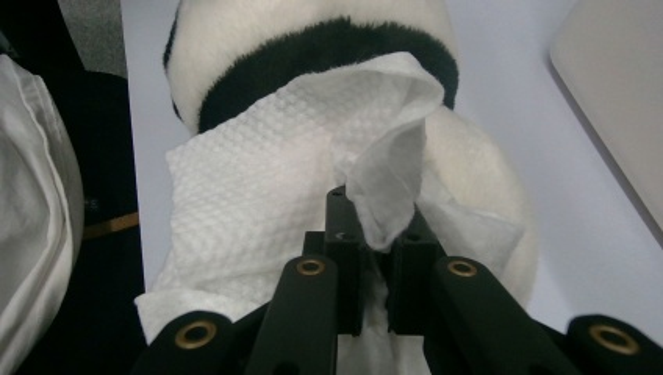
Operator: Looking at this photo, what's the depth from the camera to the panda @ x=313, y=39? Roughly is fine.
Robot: 5 inches
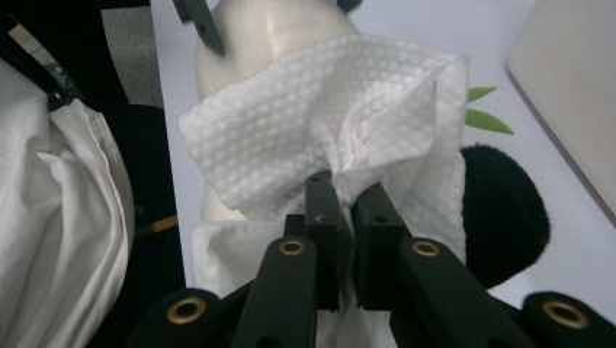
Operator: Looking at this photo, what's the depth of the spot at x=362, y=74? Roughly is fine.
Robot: 4 inches
